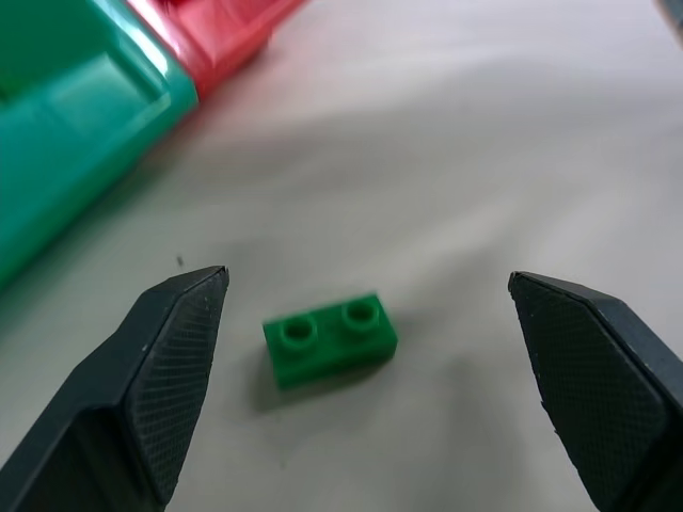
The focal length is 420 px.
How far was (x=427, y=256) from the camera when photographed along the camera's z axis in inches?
5.41

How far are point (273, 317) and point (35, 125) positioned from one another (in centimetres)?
8.7

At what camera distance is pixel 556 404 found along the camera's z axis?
0.258ft

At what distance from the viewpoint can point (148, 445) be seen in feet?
0.198

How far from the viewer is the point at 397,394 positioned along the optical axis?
0.109 metres

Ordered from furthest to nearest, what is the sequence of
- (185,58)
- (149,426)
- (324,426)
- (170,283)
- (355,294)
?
(185,58)
(355,294)
(324,426)
(170,283)
(149,426)

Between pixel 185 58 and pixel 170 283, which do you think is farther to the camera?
pixel 185 58

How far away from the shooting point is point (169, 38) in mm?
155

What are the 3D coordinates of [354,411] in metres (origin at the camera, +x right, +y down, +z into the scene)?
(0.004, 0.039, 0.106)

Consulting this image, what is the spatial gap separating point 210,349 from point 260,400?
0.026m

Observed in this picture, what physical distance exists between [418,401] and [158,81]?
0.134m

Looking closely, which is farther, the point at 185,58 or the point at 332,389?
the point at 185,58

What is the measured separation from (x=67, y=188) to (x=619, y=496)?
14.6cm

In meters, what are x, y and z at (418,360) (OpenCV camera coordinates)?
(0.022, 0.028, 0.114)

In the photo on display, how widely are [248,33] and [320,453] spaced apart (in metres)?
0.174

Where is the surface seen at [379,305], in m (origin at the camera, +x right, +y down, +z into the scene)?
(0.011, 0.013, 0.113)

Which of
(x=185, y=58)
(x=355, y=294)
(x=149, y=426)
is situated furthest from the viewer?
(x=185, y=58)

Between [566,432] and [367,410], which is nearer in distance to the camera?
[566,432]

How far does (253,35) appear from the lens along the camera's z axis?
189 mm

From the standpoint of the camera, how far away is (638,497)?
0.062m

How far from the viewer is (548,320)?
0.084 m

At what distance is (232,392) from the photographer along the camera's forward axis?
10.8 cm
